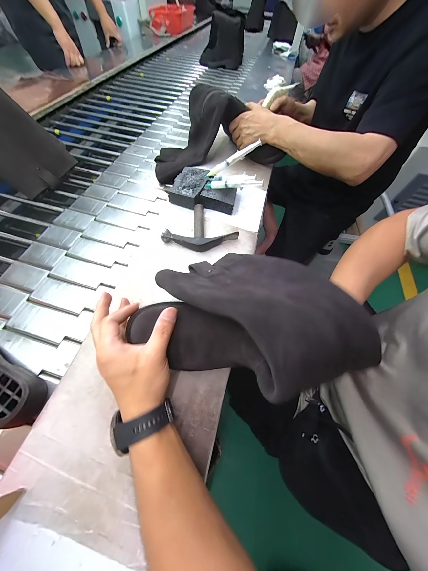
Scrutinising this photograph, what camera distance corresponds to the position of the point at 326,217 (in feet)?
2.71

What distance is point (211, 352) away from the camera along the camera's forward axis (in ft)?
0.81

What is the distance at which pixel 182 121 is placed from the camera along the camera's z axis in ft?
2.81

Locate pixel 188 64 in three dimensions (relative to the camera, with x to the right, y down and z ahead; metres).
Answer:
(-0.178, -1.571, 1.334)

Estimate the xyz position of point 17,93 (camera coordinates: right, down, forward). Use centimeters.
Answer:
(-89.1, -87.1, 85.0)

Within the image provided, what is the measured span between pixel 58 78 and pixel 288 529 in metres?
2.27

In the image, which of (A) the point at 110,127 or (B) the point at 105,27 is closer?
(A) the point at 110,127

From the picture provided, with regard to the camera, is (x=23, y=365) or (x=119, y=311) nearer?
(x=119, y=311)

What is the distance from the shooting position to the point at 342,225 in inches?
32.44

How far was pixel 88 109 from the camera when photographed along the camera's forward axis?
87.2cm

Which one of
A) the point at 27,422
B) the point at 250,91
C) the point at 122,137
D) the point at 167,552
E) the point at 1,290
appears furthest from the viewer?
the point at 250,91

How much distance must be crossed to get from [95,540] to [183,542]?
13.5 cm

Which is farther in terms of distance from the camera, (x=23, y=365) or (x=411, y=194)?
(x=411, y=194)

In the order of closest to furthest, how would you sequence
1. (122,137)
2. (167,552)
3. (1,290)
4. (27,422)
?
1. (167,552)
2. (27,422)
3. (1,290)
4. (122,137)

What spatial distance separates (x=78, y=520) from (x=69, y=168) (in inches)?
31.51

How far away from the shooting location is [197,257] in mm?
416

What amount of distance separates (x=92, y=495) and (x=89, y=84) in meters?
1.53

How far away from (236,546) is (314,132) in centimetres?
71.1

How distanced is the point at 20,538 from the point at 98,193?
691mm

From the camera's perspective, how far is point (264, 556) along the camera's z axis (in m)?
0.70

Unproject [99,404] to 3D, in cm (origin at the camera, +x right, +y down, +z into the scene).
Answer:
(-16.8, 17.3, 27.4)

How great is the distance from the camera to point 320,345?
14.2 centimetres

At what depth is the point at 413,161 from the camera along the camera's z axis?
92.3 cm
